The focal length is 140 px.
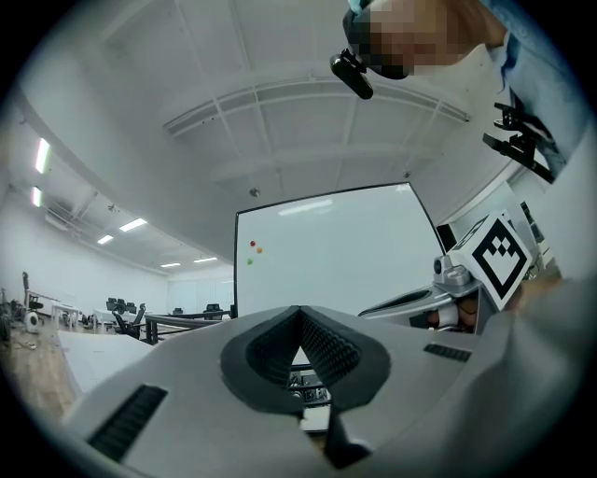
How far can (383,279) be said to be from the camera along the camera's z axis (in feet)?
1.981

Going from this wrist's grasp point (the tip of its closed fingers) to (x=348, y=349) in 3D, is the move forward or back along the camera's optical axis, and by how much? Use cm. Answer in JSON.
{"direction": "back", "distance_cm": 5.5}

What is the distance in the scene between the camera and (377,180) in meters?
3.279

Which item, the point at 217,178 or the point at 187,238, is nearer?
the point at 187,238

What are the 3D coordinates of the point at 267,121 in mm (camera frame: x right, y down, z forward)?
(-506, -1906, 1854)

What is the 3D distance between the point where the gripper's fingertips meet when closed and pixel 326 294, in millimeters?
563

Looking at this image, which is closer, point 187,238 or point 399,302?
point 399,302

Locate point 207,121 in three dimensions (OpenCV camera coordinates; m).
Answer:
(-1.316, -1.708, 1.464)

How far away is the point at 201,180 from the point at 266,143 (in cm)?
135.1

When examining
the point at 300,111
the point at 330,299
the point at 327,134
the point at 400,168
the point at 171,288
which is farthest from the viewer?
the point at 171,288

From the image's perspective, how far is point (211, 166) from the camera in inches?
87.70

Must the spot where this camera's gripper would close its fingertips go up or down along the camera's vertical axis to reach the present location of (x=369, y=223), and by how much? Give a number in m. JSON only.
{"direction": "up", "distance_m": 0.142}

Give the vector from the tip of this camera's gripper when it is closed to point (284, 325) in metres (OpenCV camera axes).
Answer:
(-0.017, 0.003, -0.026)

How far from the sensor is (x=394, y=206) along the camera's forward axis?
73.5 centimetres

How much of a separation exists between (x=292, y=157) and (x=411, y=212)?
246.6 cm

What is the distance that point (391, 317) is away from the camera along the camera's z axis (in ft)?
0.354

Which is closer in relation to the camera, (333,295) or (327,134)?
(333,295)

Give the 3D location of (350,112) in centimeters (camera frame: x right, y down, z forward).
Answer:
(87.2, -215.7, 182.0)

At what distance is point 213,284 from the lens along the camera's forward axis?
4921mm

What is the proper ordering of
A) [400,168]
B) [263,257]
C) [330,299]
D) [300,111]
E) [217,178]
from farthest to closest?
[400,168] → [217,178] → [300,111] → [263,257] → [330,299]

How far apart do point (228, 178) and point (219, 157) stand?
506mm

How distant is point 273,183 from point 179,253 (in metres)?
4.339

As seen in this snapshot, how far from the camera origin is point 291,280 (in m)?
0.671

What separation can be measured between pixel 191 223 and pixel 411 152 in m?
4.866

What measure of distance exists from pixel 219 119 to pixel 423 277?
2880mm

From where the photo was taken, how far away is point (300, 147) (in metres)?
2.376

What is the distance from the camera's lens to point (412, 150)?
245.3 centimetres
